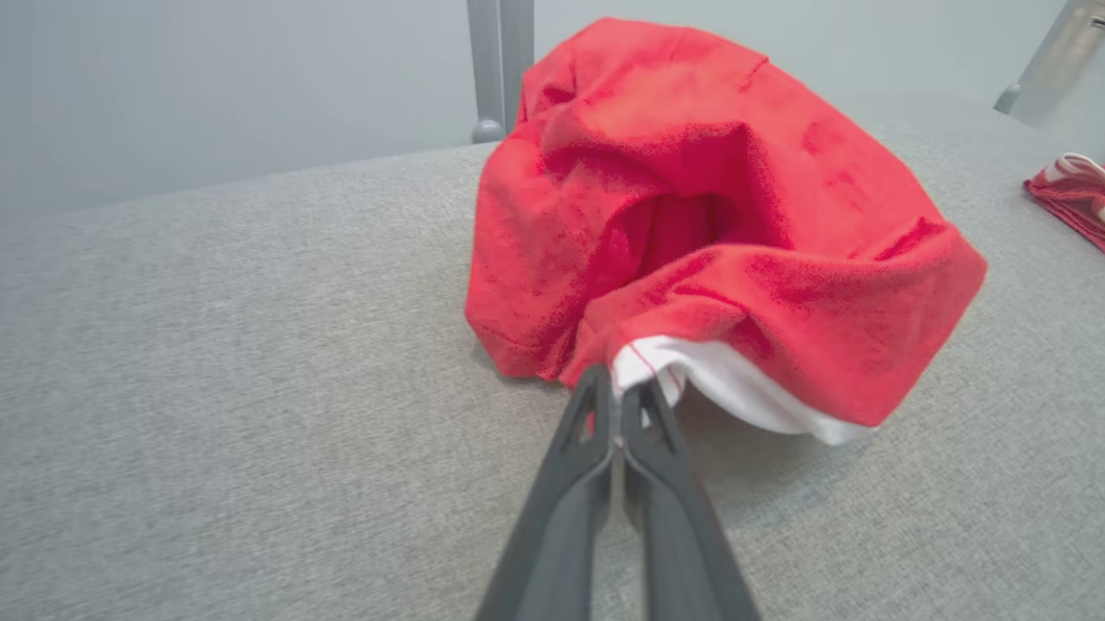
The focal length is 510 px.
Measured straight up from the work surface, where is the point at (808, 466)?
Roughly 0.0 inches.
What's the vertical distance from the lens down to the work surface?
Roughly 6.7 inches.
